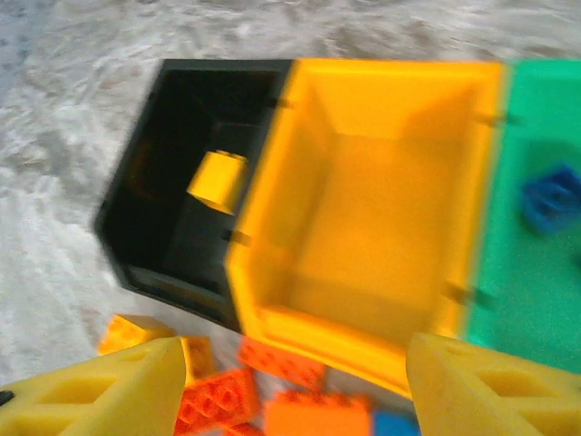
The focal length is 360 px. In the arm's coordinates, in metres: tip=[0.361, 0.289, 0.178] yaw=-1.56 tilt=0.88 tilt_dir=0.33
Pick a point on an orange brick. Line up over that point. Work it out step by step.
Orange brick: at (287, 365)
Where the gripper would land: (370, 354)
Offset right in the picture: about -0.062 m
Offset up in the picture: about -0.006 m
Picture right, in the arm's axes = (cos(yaw), sin(yaw)) = (cos(-1.56), sin(-1.56)) = (0.011, -1.000)
Picture up, in the arm's axes = (-sin(yaw), cos(yaw)) = (1.000, 0.011)
Move = offset right * picture right + offset up * picture up = -0.062 * (0.011, -1.000) + (-0.006) * (1.000, 0.011) = (-0.007, 0.062) m
Target = tip + move = (0.361, 0.289) + (-0.007, 0.062) = (0.354, 0.351) m
Distance to move = sqrt((-0.007)^2 + 0.062^2) = 0.062 m
Lined up to begin with (within 0.02 m)? 0.062 >= 0.02, so no
